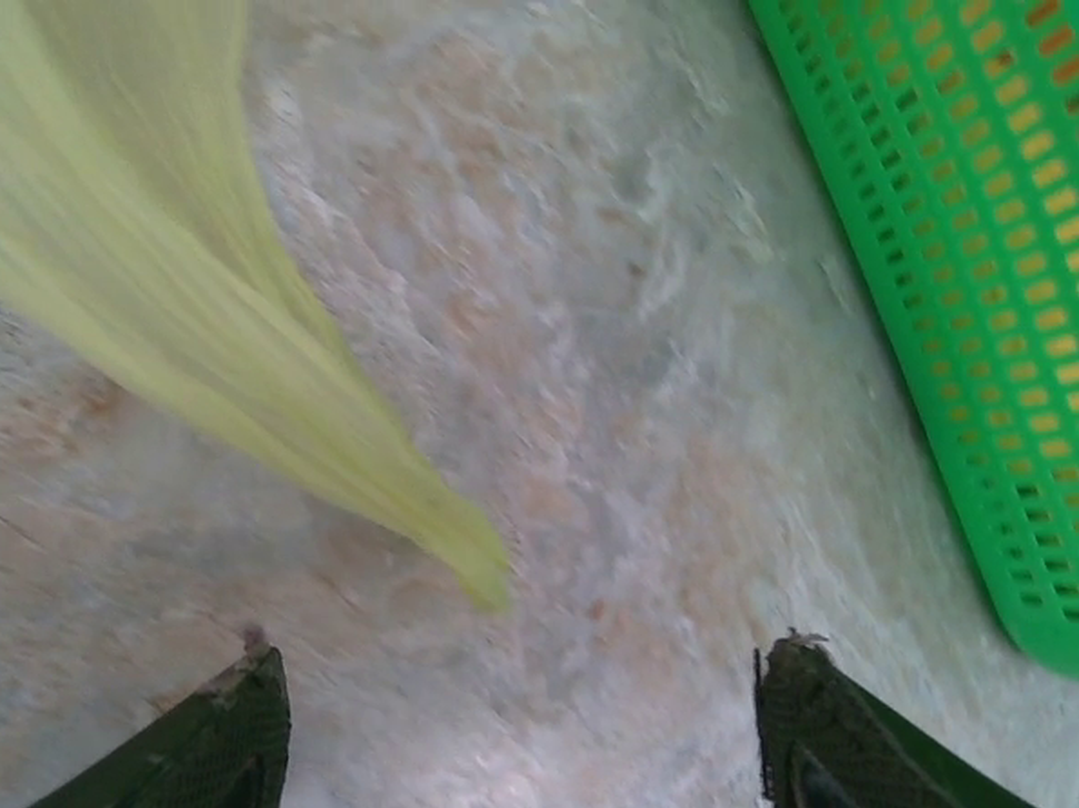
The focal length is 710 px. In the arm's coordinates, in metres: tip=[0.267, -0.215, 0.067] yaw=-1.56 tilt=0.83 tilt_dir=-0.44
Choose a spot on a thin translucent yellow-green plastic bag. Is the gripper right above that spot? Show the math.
Thin translucent yellow-green plastic bag: at (104, 203)
Going straight down, the gripper lands at: (396, 660)
Error right in the image ≈ -0.065 m
Error up in the image ≈ 0.090 m
Image right, in the arm's axes = (cos(yaw), sin(yaw)) = (cos(-1.56), sin(-1.56)) = (0.011, -1.000)
Image up, in the arm's axes = (-sin(yaw), cos(yaw)) = (1.000, 0.011)
Move = error right · image right + error up · image up = -0.065 · (0.011, -1.000) + 0.090 · (1.000, 0.011) = (0.089, 0.066) m
Goal = tip + move = (0.267, -0.215) + (0.089, 0.066) = (0.356, -0.149) m
Distance to move = √(0.089² + 0.066²) = 0.111 m
Lined up (within 0.02 m)? 0.111 ≥ 0.02, so no
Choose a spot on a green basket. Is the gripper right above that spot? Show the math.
Green basket: at (945, 113)
Going straight down, the gripper lands at: (396, 660)
Error right in the image ≈ 0.126 m
Error up in the image ≈ 0.137 m
Image right, in the arm's axes = (cos(yaw), sin(yaw)) = (cos(-1.56), sin(-1.56)) = (0.011, -1.000)
Image up, in the arm's axes = (-sin(yaw), cos(yaw)) = (1.000, 0.011)
Move = error right · image right + error up · image up = 0.126 · (0.011, -1.000) + 0.137 · (1.000, 0.011) = (0.138, -0.124) m
Goal = tip + move = (0.267, -0.215) + (0.138, -0.124) = (0.405, -0.339) m
Distance to move = √(0.138² + (-0.124)²) = 0.186 m
Lined up (within 0.02 m)? 0.186 ≥ 0.02, so no
